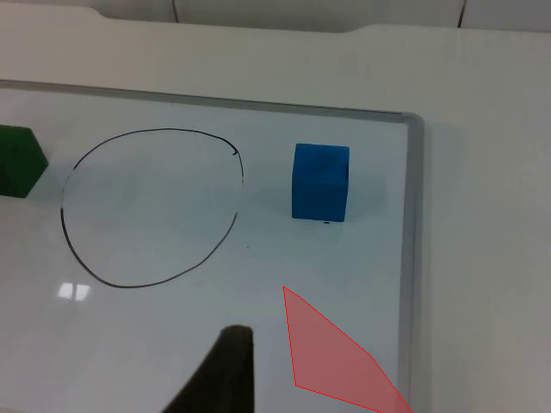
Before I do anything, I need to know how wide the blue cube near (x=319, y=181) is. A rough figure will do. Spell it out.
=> Two inches.
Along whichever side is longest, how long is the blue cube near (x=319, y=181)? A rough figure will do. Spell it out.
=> Three inches.
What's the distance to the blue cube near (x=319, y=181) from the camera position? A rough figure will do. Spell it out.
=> Seventeen inches.
